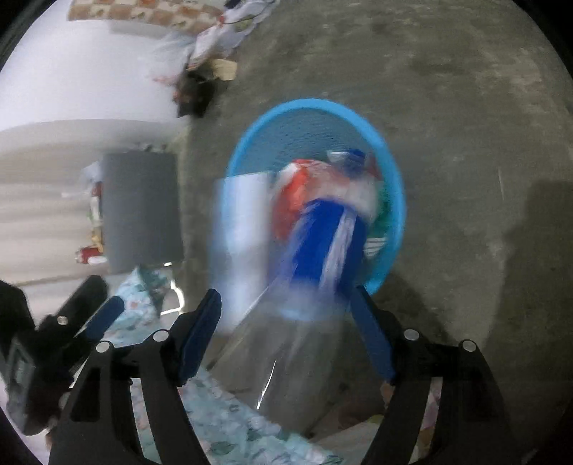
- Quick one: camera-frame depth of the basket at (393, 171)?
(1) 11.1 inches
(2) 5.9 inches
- (2) 5.9 inches
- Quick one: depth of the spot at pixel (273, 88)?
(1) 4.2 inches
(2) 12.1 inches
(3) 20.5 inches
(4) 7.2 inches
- (3) 20.5 inches
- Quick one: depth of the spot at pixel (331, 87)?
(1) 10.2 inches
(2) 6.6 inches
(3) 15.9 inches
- (3) 15.9 inches
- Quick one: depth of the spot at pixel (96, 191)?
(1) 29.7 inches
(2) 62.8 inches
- (1) 29.7 inches
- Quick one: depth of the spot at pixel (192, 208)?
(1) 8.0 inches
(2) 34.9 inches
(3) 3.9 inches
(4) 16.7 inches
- (2) 34.9 inches
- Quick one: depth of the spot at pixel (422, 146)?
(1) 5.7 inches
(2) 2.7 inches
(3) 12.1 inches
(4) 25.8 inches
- (3) 12.1 inches
